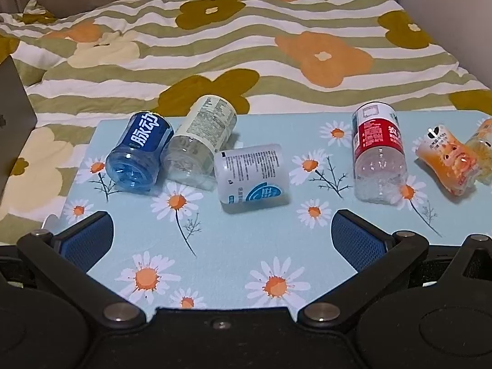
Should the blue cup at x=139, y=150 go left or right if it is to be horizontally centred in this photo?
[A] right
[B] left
A
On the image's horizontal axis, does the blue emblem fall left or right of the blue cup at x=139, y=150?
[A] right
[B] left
A
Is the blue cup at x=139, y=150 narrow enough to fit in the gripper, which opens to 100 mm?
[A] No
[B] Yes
B
